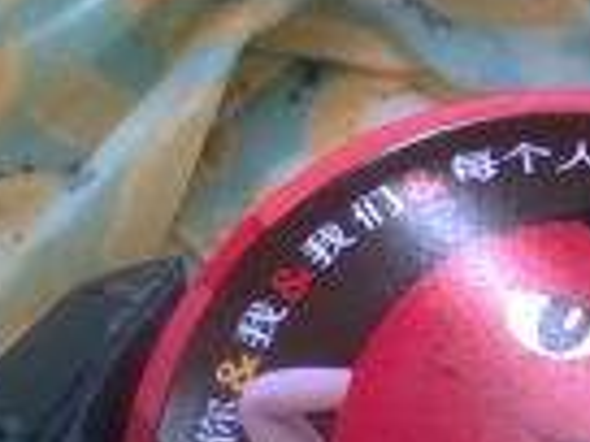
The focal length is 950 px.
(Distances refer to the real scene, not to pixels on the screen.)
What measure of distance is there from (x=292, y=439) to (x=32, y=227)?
5.63 inches

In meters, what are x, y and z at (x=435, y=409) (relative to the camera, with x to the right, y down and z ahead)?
(0.010, 0.014, 0.068)

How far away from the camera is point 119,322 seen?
84 mm

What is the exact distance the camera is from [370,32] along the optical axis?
0.773 ft

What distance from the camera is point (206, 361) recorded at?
7.5 centimetres

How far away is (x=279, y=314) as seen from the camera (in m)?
0.07

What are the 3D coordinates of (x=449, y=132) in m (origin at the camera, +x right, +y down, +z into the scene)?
(0.013, -0.007, 0.078)

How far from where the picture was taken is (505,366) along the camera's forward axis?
0.224 ft

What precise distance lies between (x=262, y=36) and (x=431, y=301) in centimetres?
18.2

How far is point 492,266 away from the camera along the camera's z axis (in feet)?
0.24

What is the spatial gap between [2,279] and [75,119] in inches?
1.60

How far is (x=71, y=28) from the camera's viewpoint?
20.4 centimetres

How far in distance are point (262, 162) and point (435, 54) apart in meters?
0.05

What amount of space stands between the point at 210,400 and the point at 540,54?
0.539 feet

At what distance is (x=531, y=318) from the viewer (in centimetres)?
6.9

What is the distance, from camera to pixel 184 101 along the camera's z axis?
0.684ft

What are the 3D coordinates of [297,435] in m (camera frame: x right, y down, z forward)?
(0.000, 0.016, 0.071)
